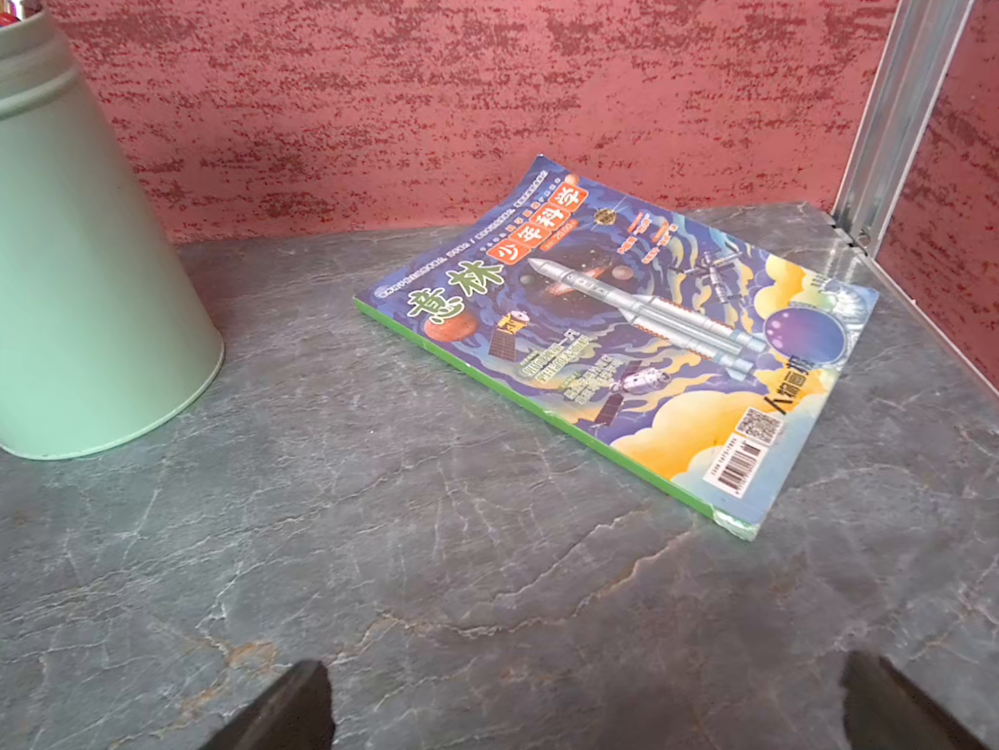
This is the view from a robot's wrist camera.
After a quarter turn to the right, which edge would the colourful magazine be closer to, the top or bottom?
Bottom.
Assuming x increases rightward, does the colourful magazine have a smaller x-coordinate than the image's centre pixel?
No.
